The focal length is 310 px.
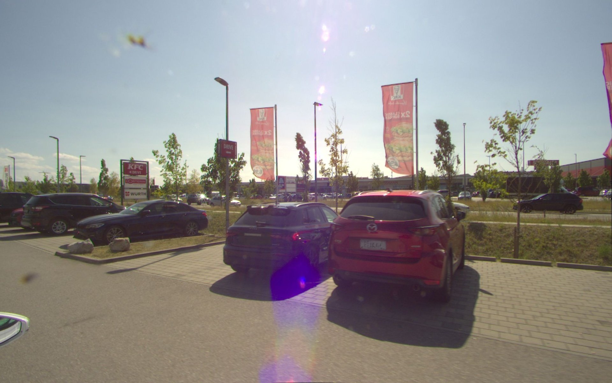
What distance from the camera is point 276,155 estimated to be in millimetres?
17466

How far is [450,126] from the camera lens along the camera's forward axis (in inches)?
799

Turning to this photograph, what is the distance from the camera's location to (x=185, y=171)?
74.0ft

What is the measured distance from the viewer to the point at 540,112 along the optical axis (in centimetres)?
1074

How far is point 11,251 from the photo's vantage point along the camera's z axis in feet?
29.3

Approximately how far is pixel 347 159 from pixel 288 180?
4321cm

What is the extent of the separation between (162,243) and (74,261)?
2695 millimetres

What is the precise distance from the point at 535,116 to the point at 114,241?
13.9m

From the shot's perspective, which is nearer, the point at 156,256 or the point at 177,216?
the point at 156,256

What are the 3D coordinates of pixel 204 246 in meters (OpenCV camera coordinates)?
(-3.28, 1.51, 10.05)

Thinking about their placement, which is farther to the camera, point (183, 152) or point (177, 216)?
point (183, 152)

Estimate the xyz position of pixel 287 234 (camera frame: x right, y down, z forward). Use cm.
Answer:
(-33, 64, 555)

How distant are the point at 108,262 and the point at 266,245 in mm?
4501

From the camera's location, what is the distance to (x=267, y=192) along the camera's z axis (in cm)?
5905

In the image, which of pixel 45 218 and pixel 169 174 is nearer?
pixel 45 218

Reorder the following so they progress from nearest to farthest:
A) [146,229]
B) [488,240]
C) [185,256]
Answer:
1. [185,256]
2. [146,229]
3. [488,240]

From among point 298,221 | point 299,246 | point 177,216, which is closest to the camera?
point 299,246

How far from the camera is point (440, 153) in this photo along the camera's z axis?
20.8 metres

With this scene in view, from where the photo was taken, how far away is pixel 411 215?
4466mm

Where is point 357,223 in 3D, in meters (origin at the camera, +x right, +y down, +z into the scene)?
(0.75, 0.36, 4.56)

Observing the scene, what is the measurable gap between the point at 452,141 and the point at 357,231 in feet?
61.4

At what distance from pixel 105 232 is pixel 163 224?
192 cm

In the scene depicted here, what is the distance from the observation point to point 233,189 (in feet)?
60.6
